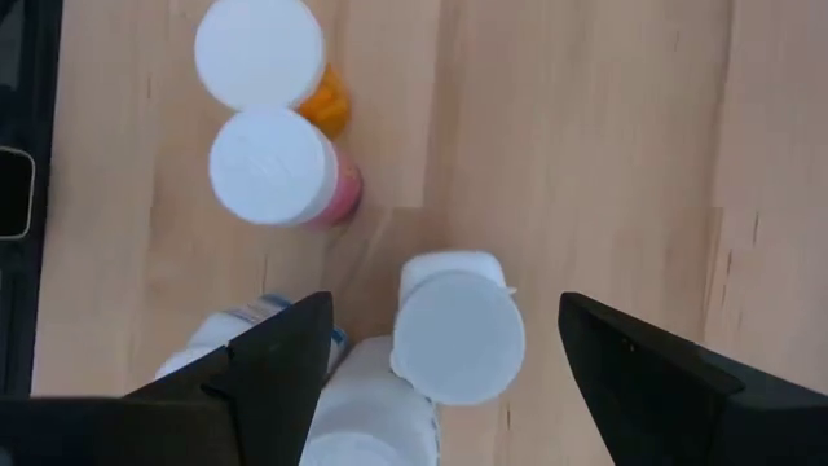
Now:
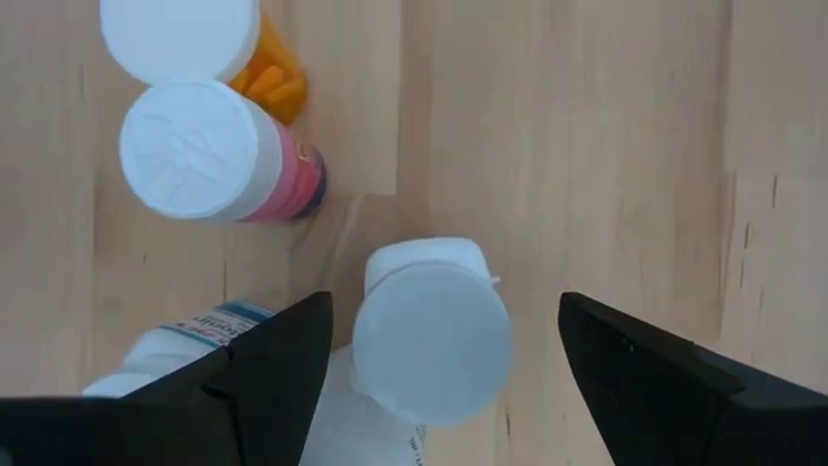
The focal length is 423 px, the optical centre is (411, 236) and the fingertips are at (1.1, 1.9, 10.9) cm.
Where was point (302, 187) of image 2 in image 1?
[346, 199]
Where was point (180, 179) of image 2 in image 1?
[257, 190]
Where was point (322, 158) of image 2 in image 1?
[361, 172]
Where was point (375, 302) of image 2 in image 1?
[412, 307]
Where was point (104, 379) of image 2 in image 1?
[172, 358]
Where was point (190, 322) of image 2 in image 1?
[244, 309]
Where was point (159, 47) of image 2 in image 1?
[243, 78]
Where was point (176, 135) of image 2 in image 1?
[257, 154]
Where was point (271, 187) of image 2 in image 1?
[327, 201]
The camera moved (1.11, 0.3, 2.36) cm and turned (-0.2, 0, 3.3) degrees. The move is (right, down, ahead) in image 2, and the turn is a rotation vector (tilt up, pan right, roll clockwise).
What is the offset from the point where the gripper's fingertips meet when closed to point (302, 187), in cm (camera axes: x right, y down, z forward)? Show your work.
Match in image 1: (346, 199)
Lens distortion: small
Without the rotation = (346, 199) rotated by (0.2, 0, -3.3) degrees = (344, 201)
Shift in x = 344 - 302 = 42 px
Pixels from centre = 344 - 411 = -67 px
Depth = (focal length * move right - pixels from centre * move ahead) / shift = (423 * 1.11 - (-67) * 2.36) / 42 = (469.53 - (-158.12)) / 42 = 627.65 / 42 = 14.9 cm
Right of the camera = (x - centre x) * depth / focal length = (302 - 411) * 14.9 / 423 = -3.8 cm
Down from the camera = (y - centre y) * depth / focal length = (187 - 236) * 14.9 / 423 = -1.7 cm
From the fingertips = (right, down, depth) - fingertips = (-3.8, -1.7, 14.9) - (1.1, 1.9, 10.9) = (-4.9, -3.6, 4.0) cm
Is that point where the fingertips would close? no
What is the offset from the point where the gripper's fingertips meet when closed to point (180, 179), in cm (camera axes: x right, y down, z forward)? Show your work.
Match in image 1: (257, 190)
Lens distortion: small
Without the rotation = (257, 190) rotated by (0.2, 0, -3.3) degrees = (255, 197)
Shift in x = 255 - 180 = 75 px
Pixels from centre = 255 - 411 = -156 px
Depth = (focal length * move right - pixels from centre * move ahead) / shift = (423 * 1.11 - (-156) * 2.36) / 75 = (469.53 - (-368.16)) / 75 = 837.69 / 75 = 11.2 cm
Right of the camera = (x - centre x) * depth / focal length = (180 - 411) * 11.2 / 423 = -6.1 cm
Down from the camera = (y - centre y) * depth / focal length = (179 - 236) * 11.2 / 423 = -1.5 cm
From the fingertips = (right, down, depth) - fingertips = (-6.1, -1.5, 11.2) - (1.1, 1.9, 10.9) = (-7.2, -3.4, 0.3) cm
Is that point where the fingertips would close? no
